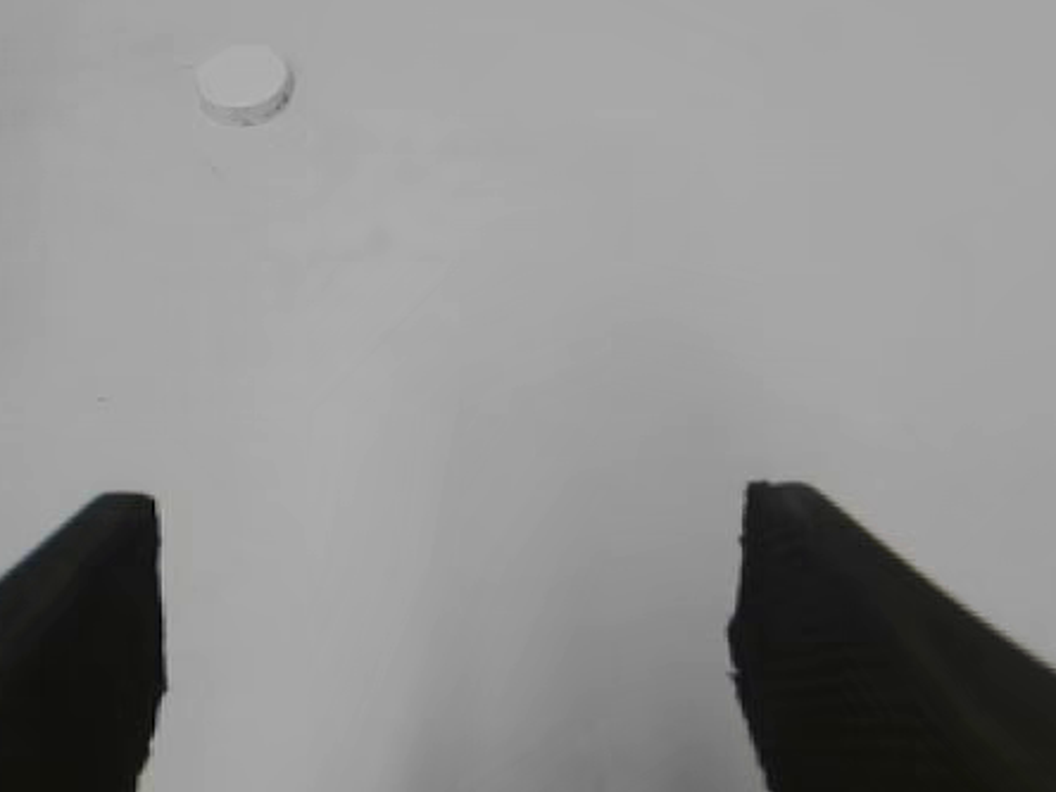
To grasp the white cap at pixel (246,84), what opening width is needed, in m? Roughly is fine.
~0.04 m
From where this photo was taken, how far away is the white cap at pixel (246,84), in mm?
~494 mm
